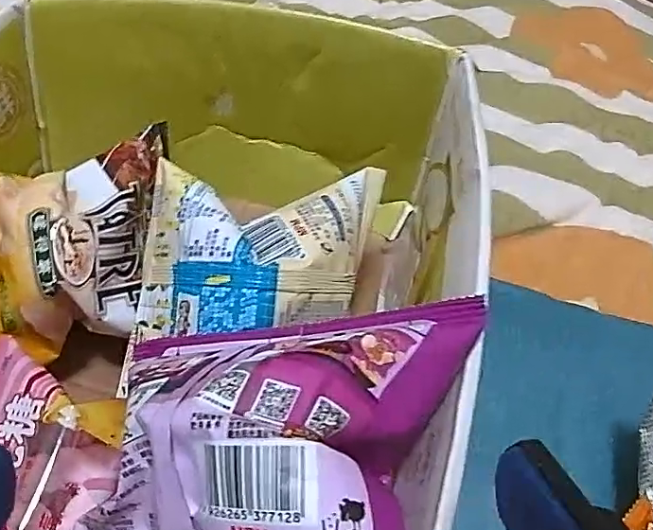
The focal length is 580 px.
1. What's the z-distance of the spot at (x=97, y=92) from the camera (inches)? Answer in a sentence.
The image puts the spot at (x=97, y=92) at a depth of 12.1 in.
2. What's the camera depth reading for the spot at (x=502, y=441) (inches)? Answer in a sentence.
The spot at (x=502, y=441) sits 11.0 in from the camera.
3. Which is closer: the spot at (x=207, y=250), the spot at (x=307, y=412)? Answer in a sentence.
Of the two, the spot at (x=207, y=250) and the spot at (x=307, y=412), the one nearest the camera is the spot at (x=307, y=412).
4. Estimate depth: the spot at (x=267, y=56). I need it in inches. Answer in a sentence.
The spot at (x=267, y=56) lies at roughly 11.3 in from the camera.
